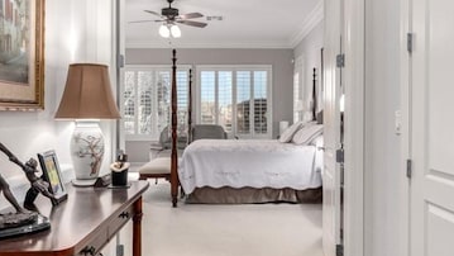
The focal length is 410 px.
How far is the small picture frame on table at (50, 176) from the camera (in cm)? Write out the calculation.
Edges: (45, 151), (59, 202)
True span ≈ 23.0 cm
Span in the image = √((59 − 45)² + (202 − 151)²) = 53 px
Depth = focal length × true span ÷ span in the image = 410 × 23.0 ÷ 53 = 177.9 cm
